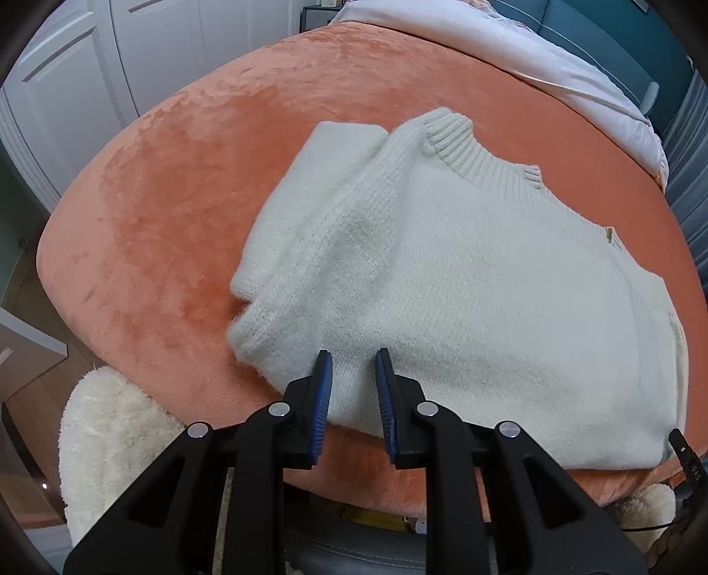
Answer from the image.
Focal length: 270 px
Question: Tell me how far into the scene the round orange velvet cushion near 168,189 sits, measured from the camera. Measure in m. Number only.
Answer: 0.168

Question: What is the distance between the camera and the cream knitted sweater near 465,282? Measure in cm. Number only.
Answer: 15.0

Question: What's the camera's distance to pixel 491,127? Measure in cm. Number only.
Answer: 29.9

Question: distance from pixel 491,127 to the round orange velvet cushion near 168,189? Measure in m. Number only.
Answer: 0.393

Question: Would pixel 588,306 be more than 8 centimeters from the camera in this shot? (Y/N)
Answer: Y.

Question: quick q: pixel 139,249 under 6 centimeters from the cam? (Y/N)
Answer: N.

